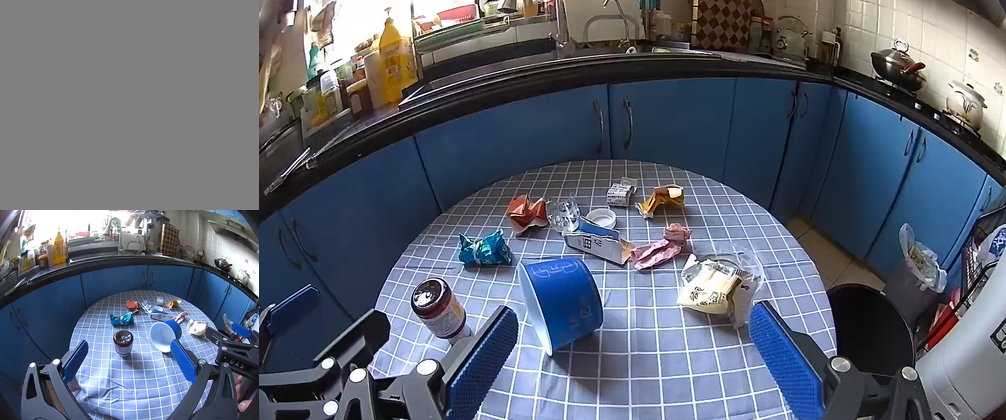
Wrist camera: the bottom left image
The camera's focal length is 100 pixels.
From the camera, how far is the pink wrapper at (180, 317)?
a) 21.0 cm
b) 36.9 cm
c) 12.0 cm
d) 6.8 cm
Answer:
b
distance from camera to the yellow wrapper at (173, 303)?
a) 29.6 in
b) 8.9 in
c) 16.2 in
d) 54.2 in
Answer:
c
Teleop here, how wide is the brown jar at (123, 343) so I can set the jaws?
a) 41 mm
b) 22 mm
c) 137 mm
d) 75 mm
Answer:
a
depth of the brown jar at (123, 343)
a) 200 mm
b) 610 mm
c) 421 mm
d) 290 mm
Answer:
a
